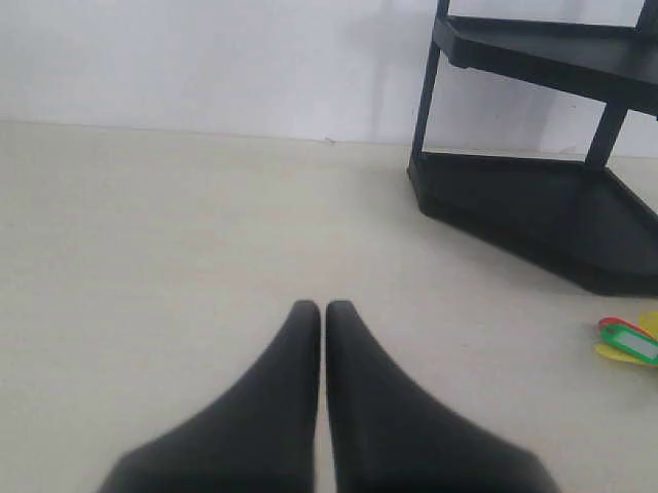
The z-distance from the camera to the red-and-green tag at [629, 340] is 36.8 centimetres.
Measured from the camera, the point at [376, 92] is 66.2 centimetres away.
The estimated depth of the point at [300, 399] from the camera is 7.2 centimetres.
